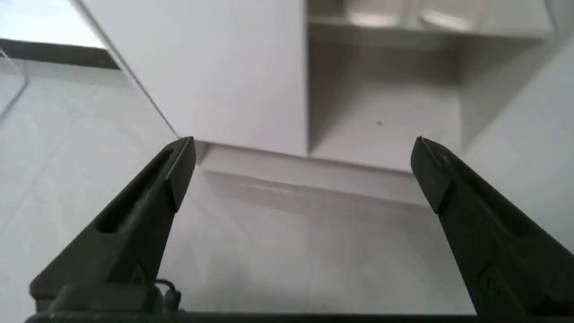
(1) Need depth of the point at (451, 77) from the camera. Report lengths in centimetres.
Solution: The depth is 56 cm.
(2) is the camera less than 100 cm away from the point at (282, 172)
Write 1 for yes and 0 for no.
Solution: 1
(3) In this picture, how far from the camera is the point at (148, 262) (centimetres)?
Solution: I'd say 9 cm.
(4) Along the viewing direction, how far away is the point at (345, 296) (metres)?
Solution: Roughly 0.56 m from the viewpoint.
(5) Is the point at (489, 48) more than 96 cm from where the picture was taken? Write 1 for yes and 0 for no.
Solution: 0
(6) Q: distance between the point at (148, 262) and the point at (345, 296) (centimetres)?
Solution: ~55 cm
